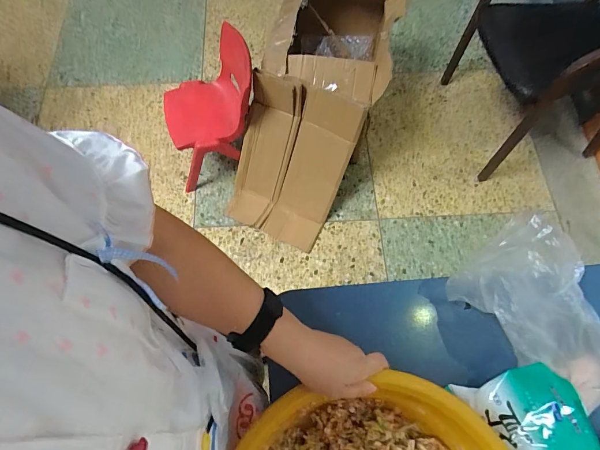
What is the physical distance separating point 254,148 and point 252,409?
99.1cm

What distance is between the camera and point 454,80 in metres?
1.678

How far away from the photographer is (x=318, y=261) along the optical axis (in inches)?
53.66

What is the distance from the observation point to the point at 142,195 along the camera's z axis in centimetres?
29.9

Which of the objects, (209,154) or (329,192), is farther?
(209,154)

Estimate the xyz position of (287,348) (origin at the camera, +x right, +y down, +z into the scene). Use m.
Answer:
(-0.014, 0.132, 0.385)

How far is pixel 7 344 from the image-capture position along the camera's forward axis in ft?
0.548

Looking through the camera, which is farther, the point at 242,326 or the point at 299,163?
the point at 299,163

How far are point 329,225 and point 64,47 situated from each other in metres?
1.462

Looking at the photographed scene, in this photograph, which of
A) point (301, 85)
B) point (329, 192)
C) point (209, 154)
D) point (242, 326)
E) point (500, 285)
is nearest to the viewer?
point (242, 326)

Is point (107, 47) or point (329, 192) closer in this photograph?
point (329, 192)

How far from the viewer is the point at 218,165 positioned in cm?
147.6

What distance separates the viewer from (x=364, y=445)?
18.75 inches

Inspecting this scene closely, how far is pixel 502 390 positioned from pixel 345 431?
0.721ft

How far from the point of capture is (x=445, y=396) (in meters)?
0.420

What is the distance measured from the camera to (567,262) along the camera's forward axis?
0.470m

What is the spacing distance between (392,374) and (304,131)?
97.4 cm

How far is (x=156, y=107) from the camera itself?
155.4 centimetres

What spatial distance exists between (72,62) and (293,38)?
3.609 feet

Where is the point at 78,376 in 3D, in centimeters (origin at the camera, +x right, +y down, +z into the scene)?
(-12.0, 8.2, 19.4)

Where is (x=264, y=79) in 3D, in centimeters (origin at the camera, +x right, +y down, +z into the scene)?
(-11.3, -46.4, 114.3)

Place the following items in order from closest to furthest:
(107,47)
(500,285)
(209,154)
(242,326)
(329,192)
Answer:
(242,326)
(500,285)
(329,192)
(209,154)
(107,47)

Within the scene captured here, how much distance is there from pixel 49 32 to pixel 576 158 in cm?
240.5
